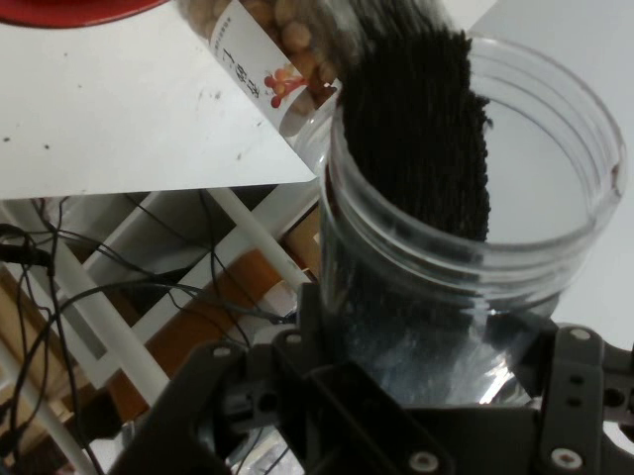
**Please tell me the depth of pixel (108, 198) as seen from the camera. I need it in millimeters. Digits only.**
1550

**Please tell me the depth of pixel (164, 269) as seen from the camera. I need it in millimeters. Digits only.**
1707

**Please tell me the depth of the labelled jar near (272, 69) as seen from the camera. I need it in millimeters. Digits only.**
299

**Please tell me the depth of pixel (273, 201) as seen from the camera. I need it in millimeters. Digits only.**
1344

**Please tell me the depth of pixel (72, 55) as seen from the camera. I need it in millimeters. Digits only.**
306

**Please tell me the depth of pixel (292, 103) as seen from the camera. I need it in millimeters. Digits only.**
298

